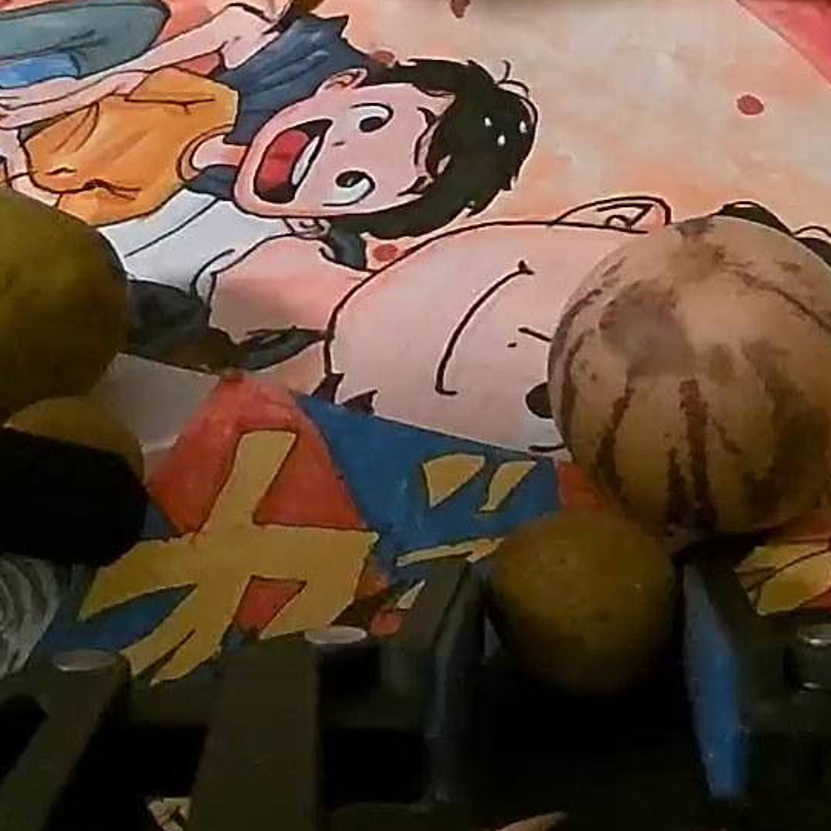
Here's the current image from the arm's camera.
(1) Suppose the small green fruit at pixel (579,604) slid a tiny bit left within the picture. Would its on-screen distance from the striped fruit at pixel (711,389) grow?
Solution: Yes.
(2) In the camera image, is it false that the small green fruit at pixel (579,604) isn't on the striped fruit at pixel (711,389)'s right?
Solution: No.
